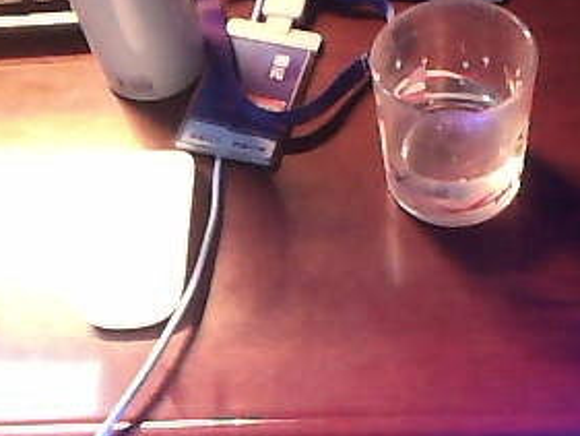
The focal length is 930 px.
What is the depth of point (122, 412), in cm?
44.9
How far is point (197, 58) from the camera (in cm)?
56.1
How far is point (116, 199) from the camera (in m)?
0.510
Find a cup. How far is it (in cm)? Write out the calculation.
Position in the image: (455, 65)
Endpoints: (378, 111), (529, 111)
Apparent size = 529 - 378 = 151 px
True size: about 7.2 cm
Distance = focal length * true size / apparent size = 930 * 7.2 / 151 = 44.3 cm
